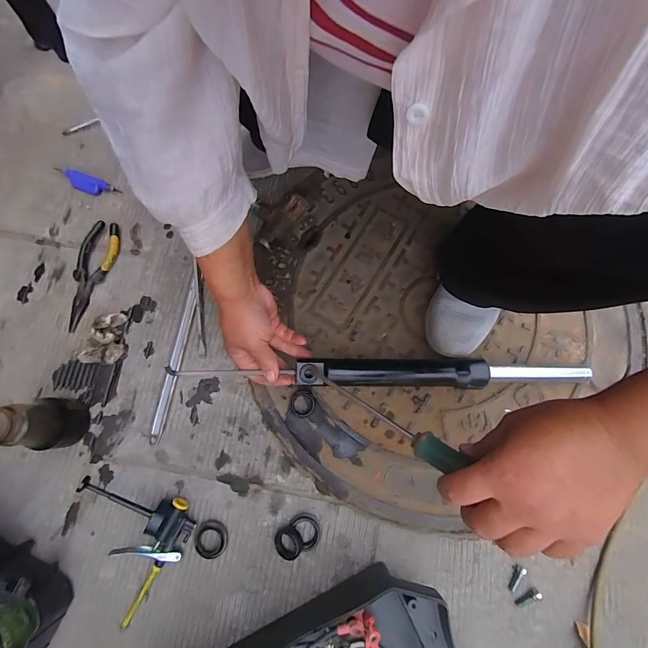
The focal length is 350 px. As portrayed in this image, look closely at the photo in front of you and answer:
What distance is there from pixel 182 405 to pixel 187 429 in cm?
3.4

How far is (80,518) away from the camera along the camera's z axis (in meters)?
0.461

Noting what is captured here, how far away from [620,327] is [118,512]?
76.5 centimetres

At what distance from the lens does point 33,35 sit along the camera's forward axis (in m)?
0.653

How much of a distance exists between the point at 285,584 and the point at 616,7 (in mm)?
562

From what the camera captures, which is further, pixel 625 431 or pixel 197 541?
pixel 197 541

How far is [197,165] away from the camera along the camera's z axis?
295 mm

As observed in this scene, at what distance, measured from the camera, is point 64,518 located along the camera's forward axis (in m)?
0.465

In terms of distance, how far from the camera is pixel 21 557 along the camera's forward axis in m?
0.404

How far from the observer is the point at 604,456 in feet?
0.716

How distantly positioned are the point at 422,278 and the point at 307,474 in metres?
0.337

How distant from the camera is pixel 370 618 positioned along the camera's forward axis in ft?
1.344

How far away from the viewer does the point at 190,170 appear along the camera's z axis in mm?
295

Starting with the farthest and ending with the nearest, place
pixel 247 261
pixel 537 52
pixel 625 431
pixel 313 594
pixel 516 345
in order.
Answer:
pixel 516 345 > pixel 313 594 > pixel 247 261 > pixel 625 431 > pixel 537 52

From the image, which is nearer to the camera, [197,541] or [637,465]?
[637,465]

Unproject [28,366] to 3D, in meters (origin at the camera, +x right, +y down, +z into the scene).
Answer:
(-0.433, 0.062, 0.512)

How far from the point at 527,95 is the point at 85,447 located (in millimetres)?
604

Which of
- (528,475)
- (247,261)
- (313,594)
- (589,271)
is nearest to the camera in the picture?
(528,475)

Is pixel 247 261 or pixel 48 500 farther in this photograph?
pixel 48 500

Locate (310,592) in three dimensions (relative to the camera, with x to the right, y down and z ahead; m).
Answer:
(-0.017, 0.337, 0.438)

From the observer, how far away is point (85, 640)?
423 mm

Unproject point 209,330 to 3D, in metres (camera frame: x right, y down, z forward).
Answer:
(-0.170, 0.009, 0.518)

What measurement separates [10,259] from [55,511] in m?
0.389
